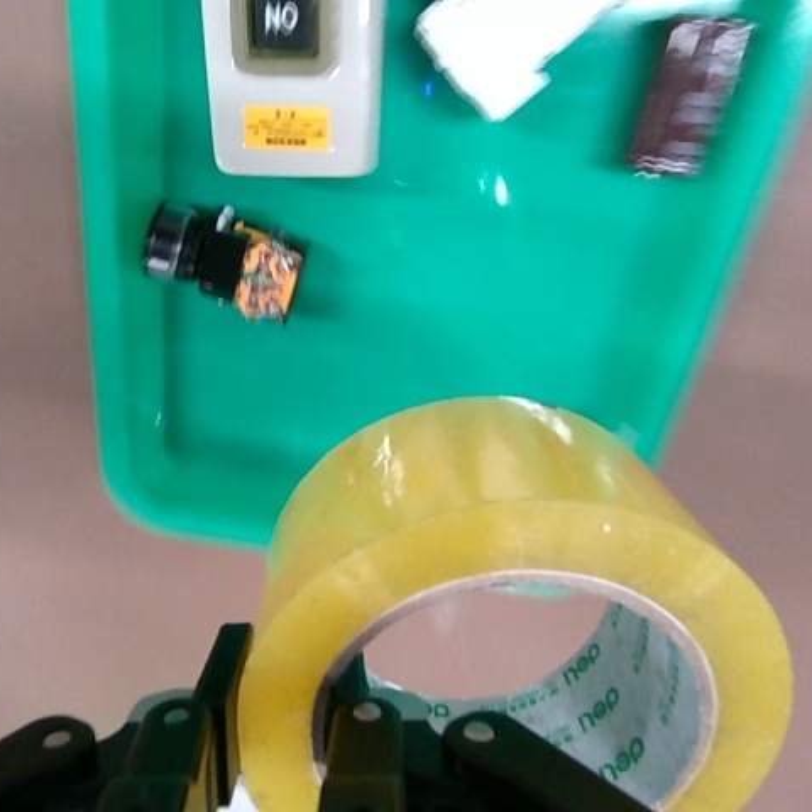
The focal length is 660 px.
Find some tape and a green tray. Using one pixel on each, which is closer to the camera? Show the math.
Tape: pixel (474, 491), depth: about 11.2 cm
Green tray: pixel (501, 261), depth: about 29.2 cm
Comparison: 11.2 < 29.2
Closer: tape
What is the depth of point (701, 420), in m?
0.320
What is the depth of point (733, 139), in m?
0.239
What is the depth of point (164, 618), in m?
0.431
